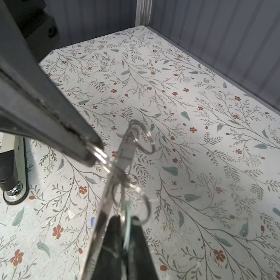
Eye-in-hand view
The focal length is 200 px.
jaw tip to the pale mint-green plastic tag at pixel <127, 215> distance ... 0.4 in
